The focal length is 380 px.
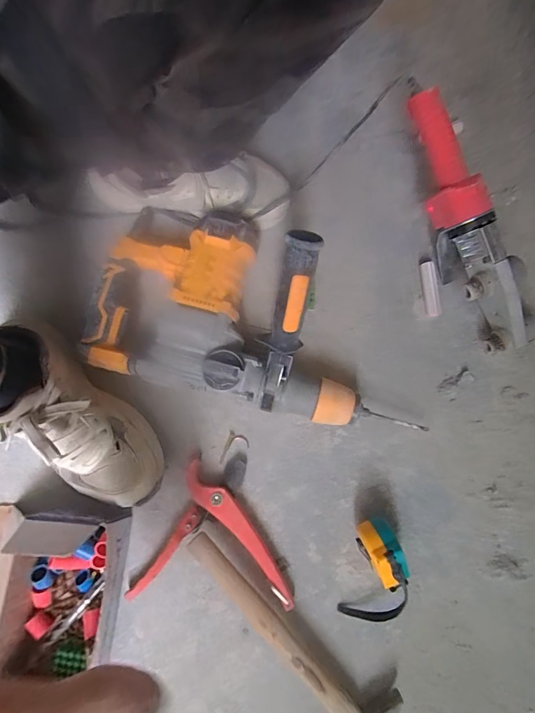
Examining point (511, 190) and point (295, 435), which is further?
point (511, 190)

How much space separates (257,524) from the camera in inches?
19.07

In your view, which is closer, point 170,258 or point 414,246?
point 170,258

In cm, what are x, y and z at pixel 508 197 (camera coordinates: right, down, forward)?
(37.2, -24.5, 56.7)

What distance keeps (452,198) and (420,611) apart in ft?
1.67

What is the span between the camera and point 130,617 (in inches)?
18.37

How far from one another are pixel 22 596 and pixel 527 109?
95.0cm

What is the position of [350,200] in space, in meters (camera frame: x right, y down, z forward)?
(0.133, -0.248, 0.597)

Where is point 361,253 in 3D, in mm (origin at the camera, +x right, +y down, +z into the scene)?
(144, -156, 567)

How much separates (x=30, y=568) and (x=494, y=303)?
2.151 feet

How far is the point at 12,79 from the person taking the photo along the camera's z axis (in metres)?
0.27

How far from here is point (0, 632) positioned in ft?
1.35

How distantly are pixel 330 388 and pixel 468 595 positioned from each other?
1.018ft

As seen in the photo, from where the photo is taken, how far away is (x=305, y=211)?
58.6cm

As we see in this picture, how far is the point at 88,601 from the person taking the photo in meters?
0.45

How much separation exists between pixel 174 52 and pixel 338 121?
0.46m

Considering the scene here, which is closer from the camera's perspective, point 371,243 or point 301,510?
point 301,510

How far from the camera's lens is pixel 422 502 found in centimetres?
48.1

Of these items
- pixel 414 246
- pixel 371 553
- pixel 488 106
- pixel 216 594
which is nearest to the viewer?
pixel 371 553

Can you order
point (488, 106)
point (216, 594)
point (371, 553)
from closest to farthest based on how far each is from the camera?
point (371, 553) → point (216, 594) → point (488, 106)

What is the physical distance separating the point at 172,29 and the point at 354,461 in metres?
0.46

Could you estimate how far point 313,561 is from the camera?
47.4cm

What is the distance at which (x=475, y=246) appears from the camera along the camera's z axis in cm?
47.8
